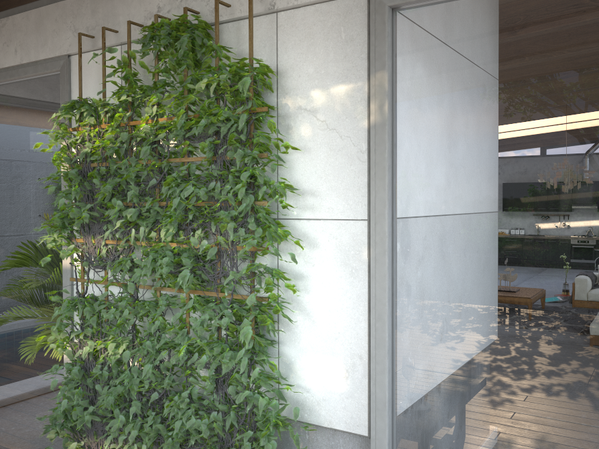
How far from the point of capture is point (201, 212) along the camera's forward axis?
2.97 m

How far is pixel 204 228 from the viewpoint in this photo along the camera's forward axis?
3.01m

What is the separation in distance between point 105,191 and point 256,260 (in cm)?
86

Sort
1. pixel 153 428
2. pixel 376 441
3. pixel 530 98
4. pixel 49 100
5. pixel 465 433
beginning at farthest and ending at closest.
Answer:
pixel 49 100 > pixel 153 428 > pixel 376 441 > pixel 465 433 > pixel 530 98

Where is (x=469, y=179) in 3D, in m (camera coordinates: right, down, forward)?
(0.67, -0.18, 2.33)

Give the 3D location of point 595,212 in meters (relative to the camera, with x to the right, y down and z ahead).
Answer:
(1.05, -0.04, 2.10)

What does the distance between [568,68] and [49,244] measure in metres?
2.77

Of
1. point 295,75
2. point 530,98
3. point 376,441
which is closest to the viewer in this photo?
point 530,98

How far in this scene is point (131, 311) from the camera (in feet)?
9.81

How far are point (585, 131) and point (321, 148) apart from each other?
3.52 ft

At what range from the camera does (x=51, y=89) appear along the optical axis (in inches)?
146

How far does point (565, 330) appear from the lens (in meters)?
2.17

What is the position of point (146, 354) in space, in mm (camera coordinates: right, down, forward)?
(-795, 676, 3095)

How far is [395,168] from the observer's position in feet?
8.19

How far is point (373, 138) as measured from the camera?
2502 millimetres

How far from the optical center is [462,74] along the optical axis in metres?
2.33

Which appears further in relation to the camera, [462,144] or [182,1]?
[182,1]

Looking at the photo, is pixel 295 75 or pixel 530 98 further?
pixel 295 75

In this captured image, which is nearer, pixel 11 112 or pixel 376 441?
pixel 376 441

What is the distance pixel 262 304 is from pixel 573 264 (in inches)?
51.3

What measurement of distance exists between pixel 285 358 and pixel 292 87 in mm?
1267

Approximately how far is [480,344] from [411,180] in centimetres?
71

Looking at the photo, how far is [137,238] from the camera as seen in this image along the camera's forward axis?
3.17 meters
